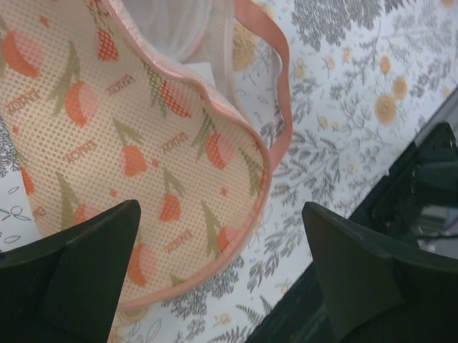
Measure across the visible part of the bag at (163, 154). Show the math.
Actual size ≈ 22.8 cm
Endpoints: (18, 154), (283, 154)
Size in pixels = 283 - 18 = 265 px
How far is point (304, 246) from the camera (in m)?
0.311
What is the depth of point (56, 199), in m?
0.201
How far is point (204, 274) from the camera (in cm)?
23.7
